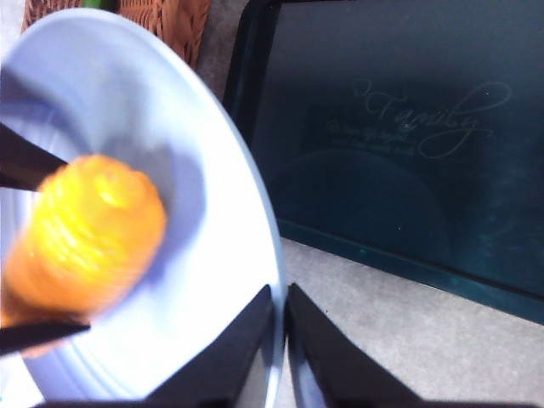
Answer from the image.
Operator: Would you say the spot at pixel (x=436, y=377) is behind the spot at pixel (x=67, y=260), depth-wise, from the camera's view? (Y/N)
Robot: Y
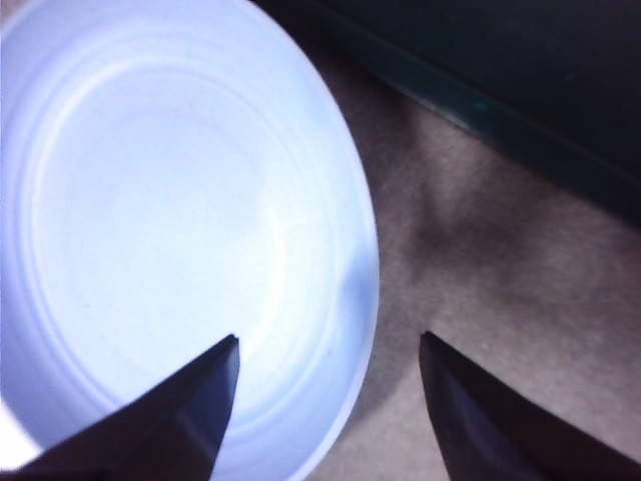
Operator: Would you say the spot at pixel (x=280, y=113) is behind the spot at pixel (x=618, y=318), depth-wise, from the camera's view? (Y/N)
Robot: Y
